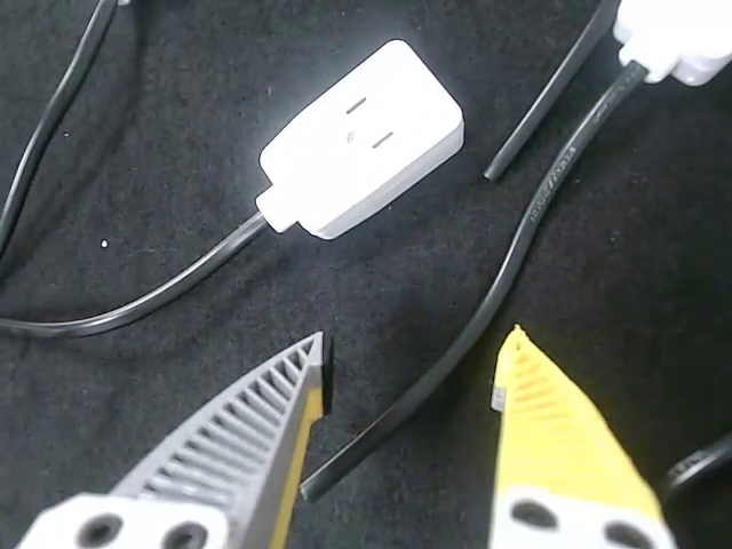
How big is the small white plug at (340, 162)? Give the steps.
Real size ≈ 5.6 cm
Edge pixels: (268, 220), (439, 83)
Apparent size = sqrt((439 - 268)^2 + (220 - 83)^2) = 219 px
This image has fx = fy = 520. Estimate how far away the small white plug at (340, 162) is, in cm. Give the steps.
Distance = focal length * real size / apparent size = 520 * 5.6 / 219 = 13.3 cm
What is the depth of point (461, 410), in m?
0.135
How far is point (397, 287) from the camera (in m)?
0.144
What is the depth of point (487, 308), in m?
0.136
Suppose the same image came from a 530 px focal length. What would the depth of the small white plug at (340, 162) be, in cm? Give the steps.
Distance = focal length * real size / apparent size = 530 * 5.6 / 219 = 13.6 cm
